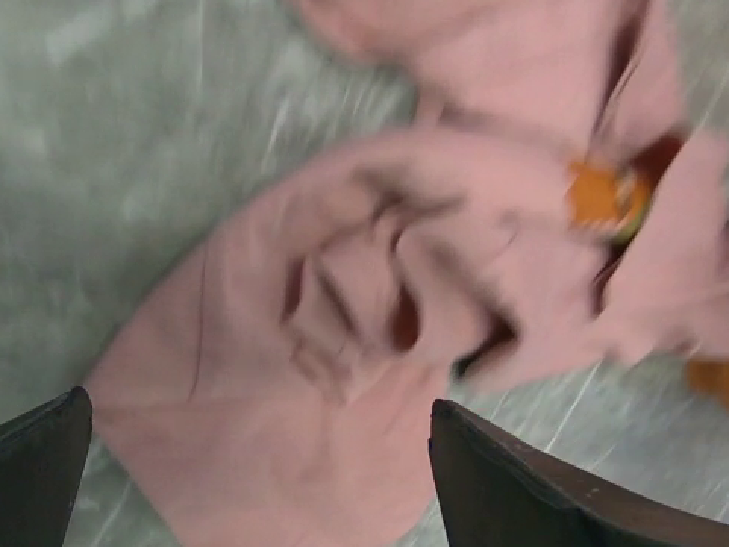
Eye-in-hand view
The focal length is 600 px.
**Question:** Would the gripper still be short of the pink cloth at (264, 394) after advancing 20 centimetres in the direction it points? Return a boolean.
**Answer:** False

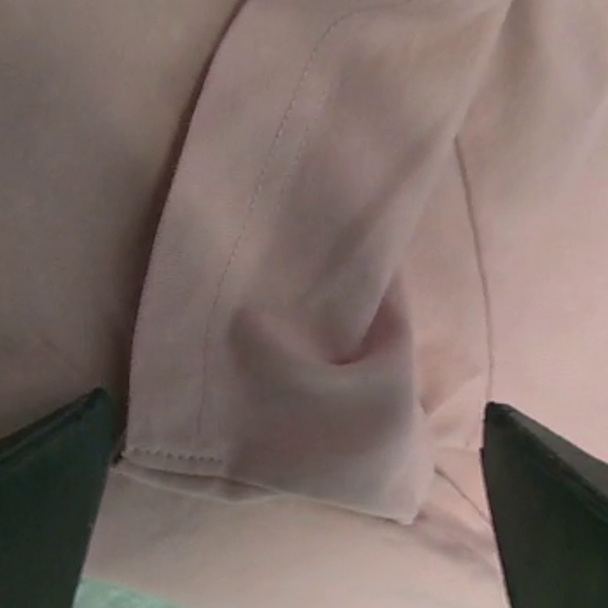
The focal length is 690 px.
**Question:** Would the gripper still be short of the pink cloth at (311, 381) after advancing 4 centimetres in the direction it points? Return a boolean.
**Answer:** False

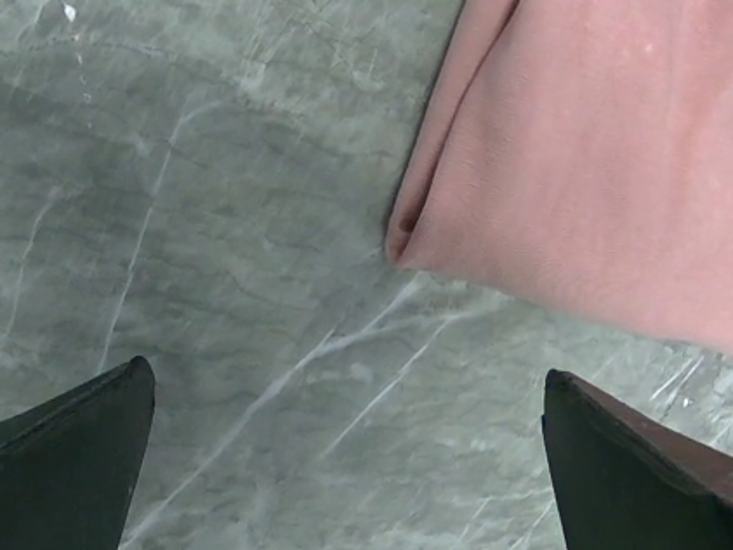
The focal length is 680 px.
**Question:** Would the gripper still be short of the pink cloth at (674, 136) after advancing 20 centimetres in the direction it points? Return a boolean.
**Answer:** False

